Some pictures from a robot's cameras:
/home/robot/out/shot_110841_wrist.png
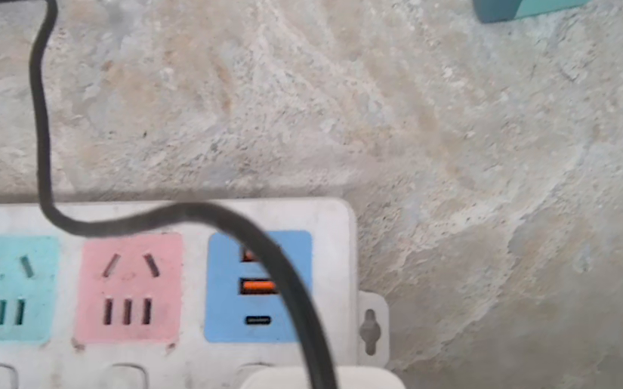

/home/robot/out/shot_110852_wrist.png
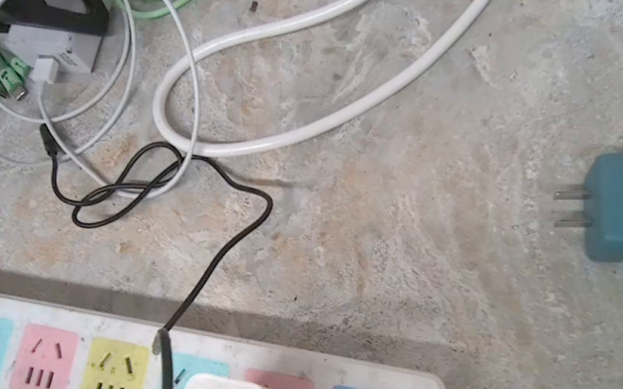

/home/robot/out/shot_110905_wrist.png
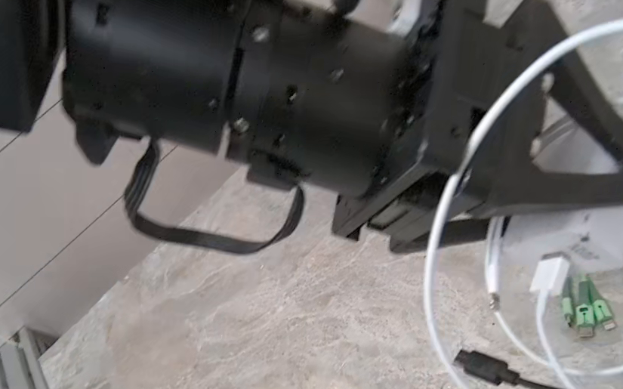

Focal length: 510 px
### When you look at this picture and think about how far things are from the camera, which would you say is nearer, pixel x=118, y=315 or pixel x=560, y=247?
Pixel x=560, y=247 is in front.

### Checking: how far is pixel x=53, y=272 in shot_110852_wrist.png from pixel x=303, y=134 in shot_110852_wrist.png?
I get 16.9 centimetres.

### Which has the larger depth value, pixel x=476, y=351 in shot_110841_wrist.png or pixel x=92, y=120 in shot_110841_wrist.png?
I'd go with pixel x=92, y=120 in shot_110841_wrist.png.

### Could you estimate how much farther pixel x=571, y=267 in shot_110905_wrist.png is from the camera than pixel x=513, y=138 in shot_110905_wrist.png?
4.3 centimetres more distance.

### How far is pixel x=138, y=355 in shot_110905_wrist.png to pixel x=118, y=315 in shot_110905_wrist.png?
~8.0 centimetres

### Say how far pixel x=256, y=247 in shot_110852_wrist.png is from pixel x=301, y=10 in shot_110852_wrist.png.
About 14.1 centimetres apart.

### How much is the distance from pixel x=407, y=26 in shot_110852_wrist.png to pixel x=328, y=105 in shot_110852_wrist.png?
~6.2 centimetres

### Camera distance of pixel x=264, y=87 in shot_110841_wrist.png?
The camera is 22.1 centimetres from pixel x=264, y=87 in shot_110841_wrist.png.

